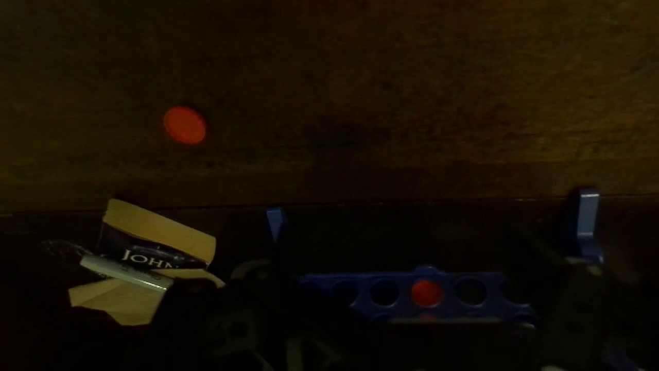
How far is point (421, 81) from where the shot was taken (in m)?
0.253

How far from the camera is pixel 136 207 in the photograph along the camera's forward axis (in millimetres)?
373

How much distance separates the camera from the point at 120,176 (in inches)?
13.69

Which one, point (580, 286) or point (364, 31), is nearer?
point (580, 286)

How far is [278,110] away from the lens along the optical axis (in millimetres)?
280

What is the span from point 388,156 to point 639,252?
238mm

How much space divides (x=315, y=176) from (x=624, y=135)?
22.7 cm

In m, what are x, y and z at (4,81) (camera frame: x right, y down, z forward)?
(-0.246, -0.080, 0.285)

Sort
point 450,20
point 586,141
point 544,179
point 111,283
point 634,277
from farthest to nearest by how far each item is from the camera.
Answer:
point 111,283 → point 634,277 → point 544,179 → point 586,141 → point 450,20

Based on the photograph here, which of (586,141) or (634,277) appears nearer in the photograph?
(586,141)

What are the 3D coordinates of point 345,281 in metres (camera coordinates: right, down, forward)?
(0.012, 0.081, 0.325)

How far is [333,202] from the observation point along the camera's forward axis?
0.342m

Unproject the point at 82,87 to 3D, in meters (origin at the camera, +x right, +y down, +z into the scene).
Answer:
(-0.187, -0.075, 0.283)

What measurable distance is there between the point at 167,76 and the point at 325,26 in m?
0.121

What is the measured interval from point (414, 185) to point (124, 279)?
11.65 inches

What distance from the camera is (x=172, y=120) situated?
0.970 feet

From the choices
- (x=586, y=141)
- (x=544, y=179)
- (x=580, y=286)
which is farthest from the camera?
(x=544, y=179)

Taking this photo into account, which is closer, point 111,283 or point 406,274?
point 406,274

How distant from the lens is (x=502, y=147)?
282mm

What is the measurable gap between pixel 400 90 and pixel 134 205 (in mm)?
281

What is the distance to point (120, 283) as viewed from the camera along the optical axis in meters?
0.399

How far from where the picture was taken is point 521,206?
0.316 m

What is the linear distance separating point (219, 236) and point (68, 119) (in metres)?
0.168
